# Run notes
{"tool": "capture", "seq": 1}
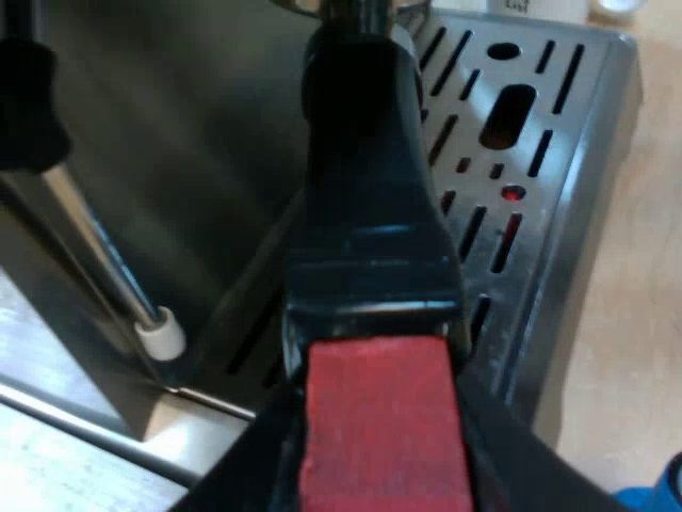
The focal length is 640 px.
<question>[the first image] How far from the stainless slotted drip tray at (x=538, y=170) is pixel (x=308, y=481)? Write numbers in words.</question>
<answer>Twenty-five centimetres.</answer>
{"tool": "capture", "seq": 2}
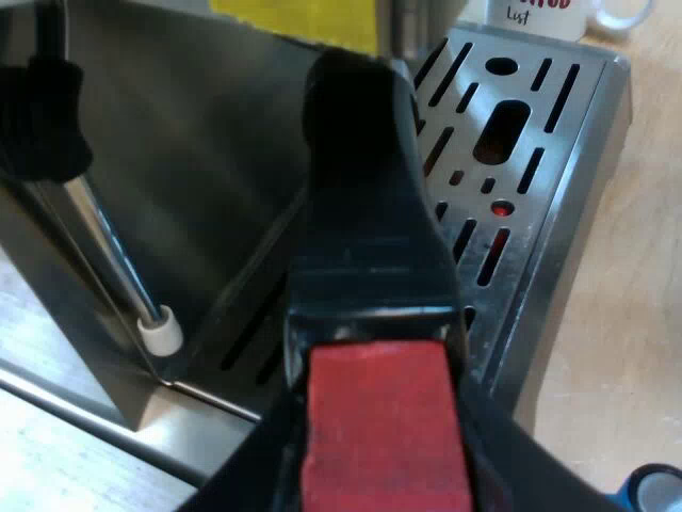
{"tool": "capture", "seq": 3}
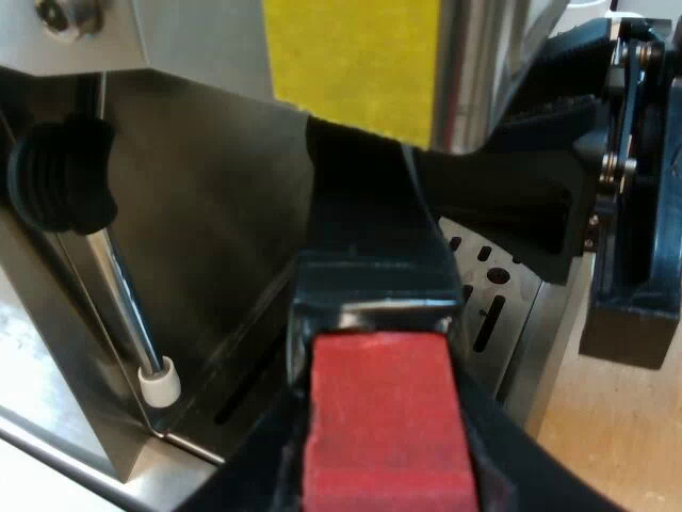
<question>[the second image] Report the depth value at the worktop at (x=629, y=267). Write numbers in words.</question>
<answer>Thirty-five centimetres.</answer>
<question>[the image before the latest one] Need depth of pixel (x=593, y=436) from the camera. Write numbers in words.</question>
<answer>Twenty-nine centimetres.</answer>
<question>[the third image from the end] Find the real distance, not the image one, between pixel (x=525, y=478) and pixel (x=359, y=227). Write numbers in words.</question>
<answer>Five centimetres.</answer>
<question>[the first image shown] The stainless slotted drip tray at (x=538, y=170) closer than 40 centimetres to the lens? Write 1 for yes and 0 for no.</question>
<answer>1</answer>
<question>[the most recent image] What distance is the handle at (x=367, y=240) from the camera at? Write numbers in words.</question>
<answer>Eleven centimetres.</answer>
